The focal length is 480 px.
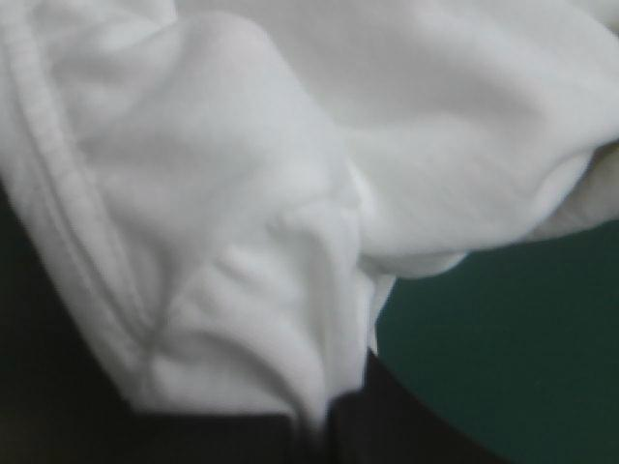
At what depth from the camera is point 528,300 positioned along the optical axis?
14.4 centimetres

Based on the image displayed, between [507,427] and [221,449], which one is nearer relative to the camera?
[221,449]

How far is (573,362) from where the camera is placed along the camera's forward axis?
5.95 inches

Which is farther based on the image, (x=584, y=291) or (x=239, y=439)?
(x=584, y=291)

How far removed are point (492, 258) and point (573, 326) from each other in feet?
0.12

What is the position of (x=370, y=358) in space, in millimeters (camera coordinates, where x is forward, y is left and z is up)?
(88, -12, -28)

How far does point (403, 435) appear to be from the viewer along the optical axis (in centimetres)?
6.4

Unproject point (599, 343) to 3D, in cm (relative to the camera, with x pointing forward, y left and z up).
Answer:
(15.4, -9.3, -4.3)

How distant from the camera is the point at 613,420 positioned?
15.9cm

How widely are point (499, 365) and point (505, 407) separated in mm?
13

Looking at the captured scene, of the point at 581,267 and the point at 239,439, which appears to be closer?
the point at 239,439

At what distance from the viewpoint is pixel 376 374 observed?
82 mm

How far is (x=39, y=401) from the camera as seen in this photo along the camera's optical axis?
4.07 inches

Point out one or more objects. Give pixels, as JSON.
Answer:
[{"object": "T-shirt", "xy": [242, 193]}]

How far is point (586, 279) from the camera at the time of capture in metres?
0.15

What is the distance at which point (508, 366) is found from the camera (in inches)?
5.64

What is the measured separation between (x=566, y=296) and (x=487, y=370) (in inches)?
1.35

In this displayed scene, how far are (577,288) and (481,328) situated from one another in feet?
0.12
